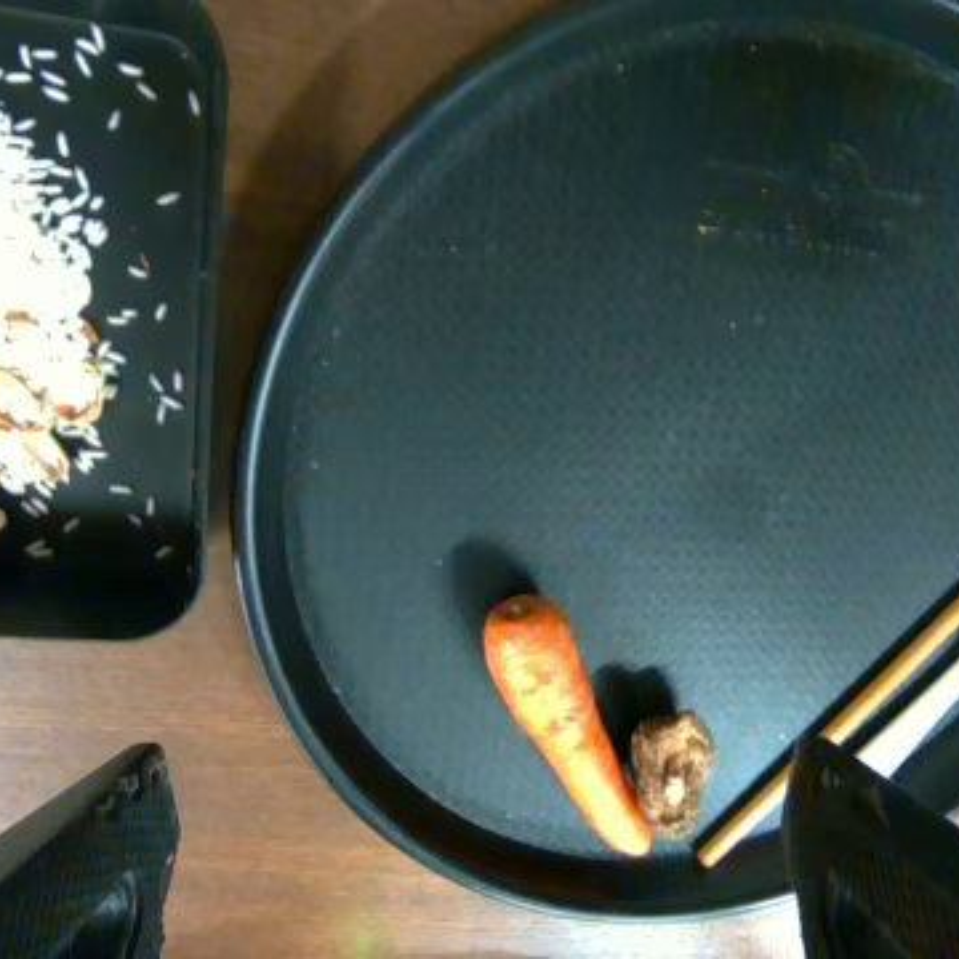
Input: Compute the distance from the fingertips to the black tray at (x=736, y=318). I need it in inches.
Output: About 9.7 in
